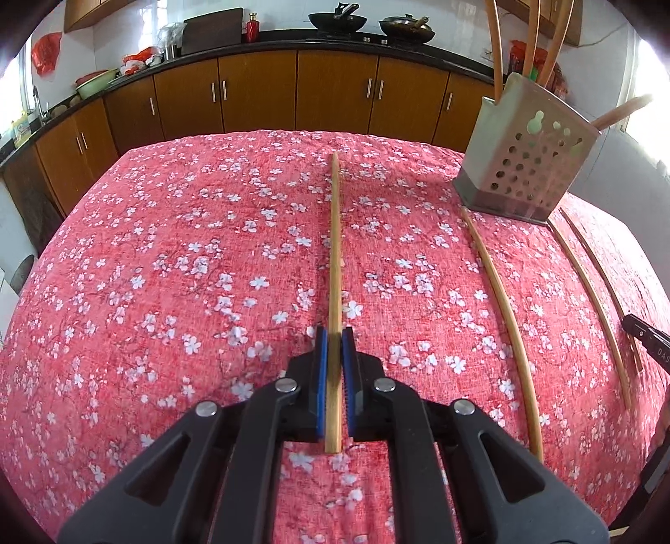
Is the spot at (175, 452) nearer to the point the photo was taken from than the spot at (383, 126)? Reply YES or NO.
YES
Estimate the camera's range to the spot at (321, 370). (Unit: inches)
3.4
Need depth of the spot at (213, 78) from the camera. (Unit: inches)
34.2
Taking depth into account, what's the distance between the spot at (213, 78) and the spot at (321, 370) in inches?
53.8
How far away from the viewer does the spot at (483, 338) sit in inches?
5.3
Given the spot at (461, 224) and the spot at (150, 274), return the one closer to the camera.
spot at (150, 274)
